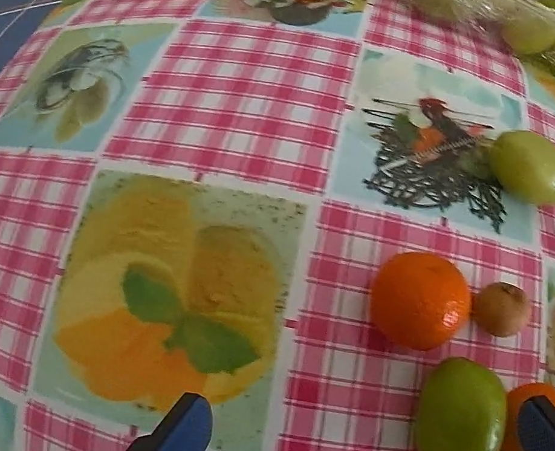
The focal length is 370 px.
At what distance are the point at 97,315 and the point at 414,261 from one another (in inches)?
5.56

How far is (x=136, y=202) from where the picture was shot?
0.178 metres

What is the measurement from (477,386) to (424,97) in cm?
17.3

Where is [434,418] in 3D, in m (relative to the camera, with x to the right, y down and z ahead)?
(0.055, 0.069, 0.111)

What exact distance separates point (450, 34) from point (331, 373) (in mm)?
261

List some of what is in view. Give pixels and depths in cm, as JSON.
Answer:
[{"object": "green mango", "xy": [462, 427], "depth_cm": 10.4}]

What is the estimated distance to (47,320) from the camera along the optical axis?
0.504 ft

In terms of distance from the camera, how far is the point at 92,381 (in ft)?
0.466

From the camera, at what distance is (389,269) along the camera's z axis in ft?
0.448

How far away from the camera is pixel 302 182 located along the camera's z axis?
0.598ft

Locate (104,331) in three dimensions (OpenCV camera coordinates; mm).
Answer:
(-81, 44, 152)

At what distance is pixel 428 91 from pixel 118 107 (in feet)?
0.626

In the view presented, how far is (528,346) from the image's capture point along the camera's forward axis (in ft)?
0.480

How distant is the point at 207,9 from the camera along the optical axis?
0.809 ft

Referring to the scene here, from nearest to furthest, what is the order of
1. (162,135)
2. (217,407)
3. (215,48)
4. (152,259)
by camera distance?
(217,407)
(152,259)
(162,135)
(215,48)

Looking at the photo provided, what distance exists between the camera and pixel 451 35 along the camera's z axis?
24.2 centimetres

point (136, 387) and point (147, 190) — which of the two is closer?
point (136, 387)

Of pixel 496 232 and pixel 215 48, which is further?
pixel 215 48
